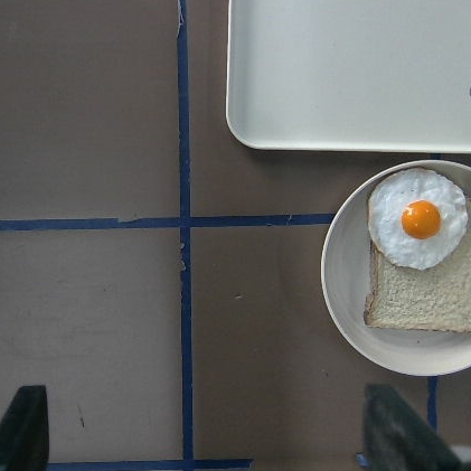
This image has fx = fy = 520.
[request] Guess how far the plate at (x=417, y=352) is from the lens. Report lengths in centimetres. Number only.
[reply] 49.4
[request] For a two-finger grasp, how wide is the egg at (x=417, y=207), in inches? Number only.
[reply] 3.6
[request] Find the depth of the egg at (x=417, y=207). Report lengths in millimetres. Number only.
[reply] 464
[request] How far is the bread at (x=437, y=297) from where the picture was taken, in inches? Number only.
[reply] 19.0
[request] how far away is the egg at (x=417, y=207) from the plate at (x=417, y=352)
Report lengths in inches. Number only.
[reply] 5.6
